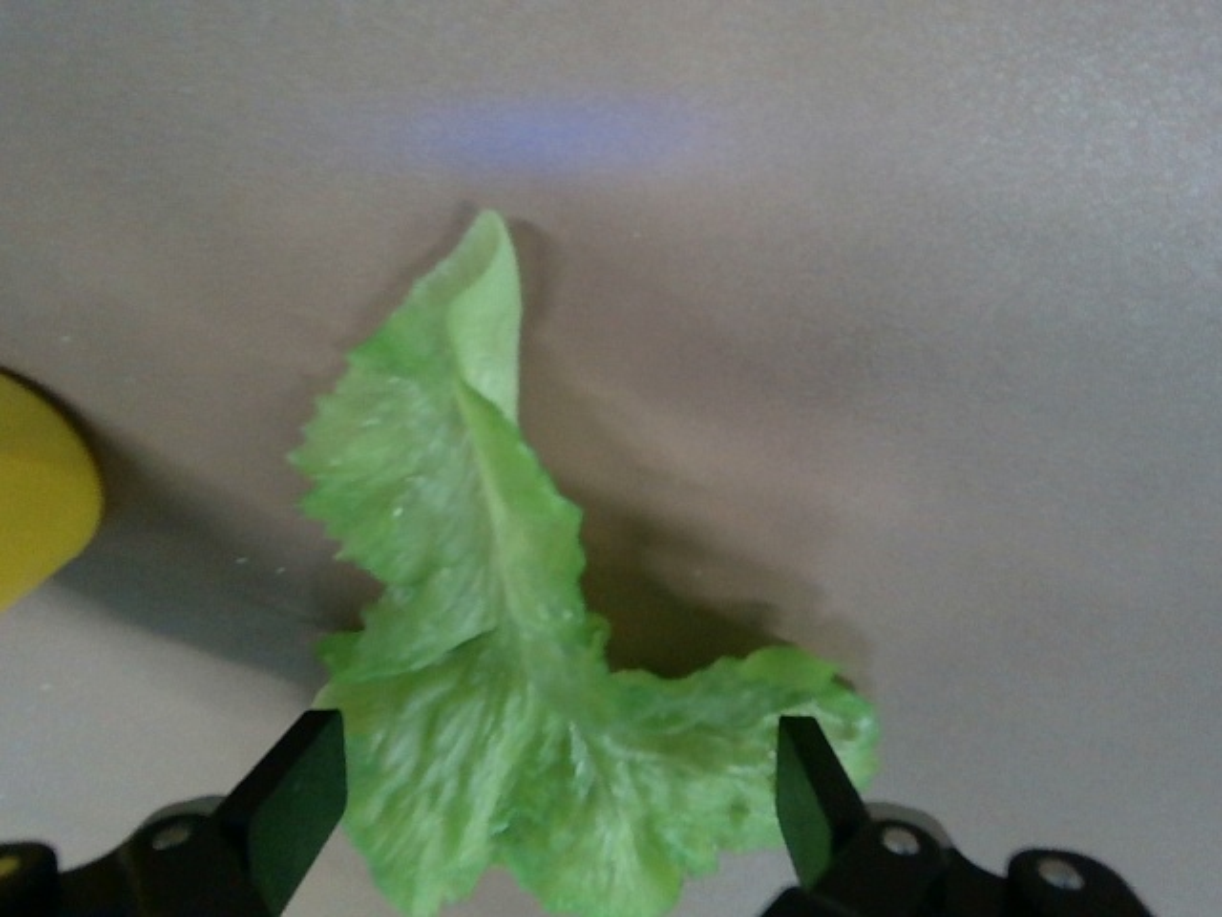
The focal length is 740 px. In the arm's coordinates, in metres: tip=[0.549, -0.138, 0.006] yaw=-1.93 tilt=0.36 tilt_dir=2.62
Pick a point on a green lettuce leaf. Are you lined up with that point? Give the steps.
Green lettuce leaf: pixel (503, 749)
Spot straight below the gripper: (566, 730)
Offset right in the picture ≈ -0.013 m
Offset up in the picture ≈ 0.005 m, after correcting for the viewing angle (in raw pixels, the point is below the landing spot)
Picture right, in the arm's axes = (cos(yaw), sin(yaw)) = (cos(-1.93), sin(-1.93)) = (-0.352, -0.936)
Picture up, in the arm's axes = (-sin(yaw), cos(yaw)) = (0.936, -0.352)
Move = offset right × picture right + offset up × picture up = -0.013 × (-0.352, -0.936) + 0.005 × (0.936, -0.352) = (0.009, 0.010) m
Goal = tip + move = (0.549, -0.138) + (0.009, 0.010) = (0.558, -0.128) m
Length of the move = √(0.009² + 0.010²) = 0.013 m
Lined up (within 0.02 m)? 0.013 < 0.02, so yes
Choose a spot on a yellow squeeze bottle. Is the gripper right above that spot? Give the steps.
Yellow squeeze bottle: pixel (48, 472)
Spot straight below the gripper: (566, 730)
Offset right in the picture ≈ -0.092 m
Offset up in the picture ≈ 0.066 m
Picture right, in the arm's axes = (cos(yaw), sin(yaw)) = (cos(-1.93), sin(-1.93)) = (-0.352, -0.936)
Picture up, in the arm's axes = (-sin(yaw), cos(yaw)) = (0.936, -0.352)
Move = offset right × picture right + offset up × picture up = -0.092 × (-0.352, -0.936) + 0.066 × (0.936, -0.352) = (0.094, 0.063) m
Goal = tip + move = (0.549, -0.138) + (0.094, 0.063) = (0.643, -0.075) m
Length of the move = √(0.094² + 0.063²) = 0.113 m
Lined up (within 0.02 m)? 0.113 ≥ 0.02, so no
